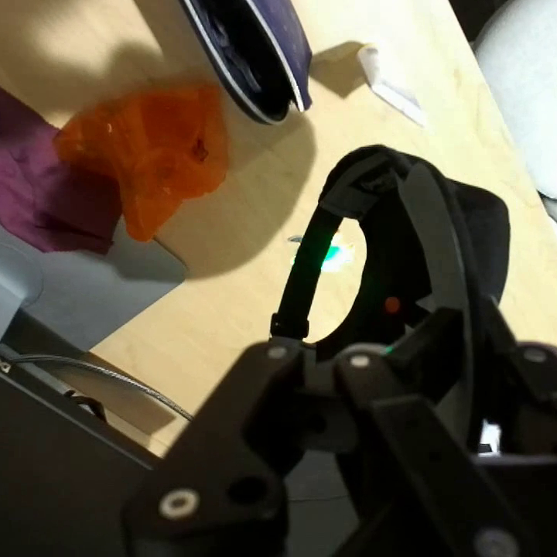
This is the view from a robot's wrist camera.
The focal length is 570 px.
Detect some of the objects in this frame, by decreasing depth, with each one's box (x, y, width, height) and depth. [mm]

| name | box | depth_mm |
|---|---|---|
| orange plastic bag | [54, 85, 174, 156] | 477 |
| crumpled white paper | [357, 44, 70, 83] | 402 |
| dark blue case | [180, 0, 132, 124] | 384 |

